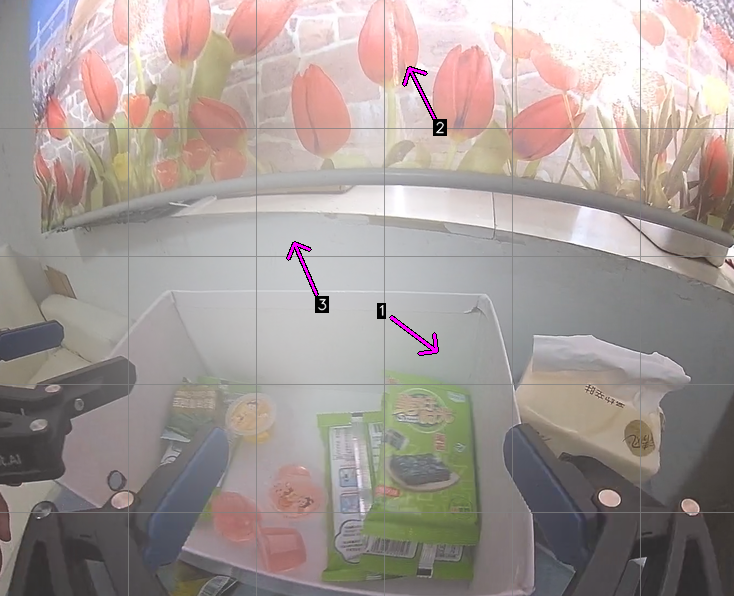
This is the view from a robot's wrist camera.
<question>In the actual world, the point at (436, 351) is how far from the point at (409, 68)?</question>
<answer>They're about 10.3 inches apart.</answer>
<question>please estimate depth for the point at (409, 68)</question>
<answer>It's roughly 10.3 inches from the lens.</answer>
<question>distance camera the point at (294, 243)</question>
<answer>That's 16.6 inches.</answer>
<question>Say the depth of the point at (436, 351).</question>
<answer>Somewhere near 10.6 inches.</answer>
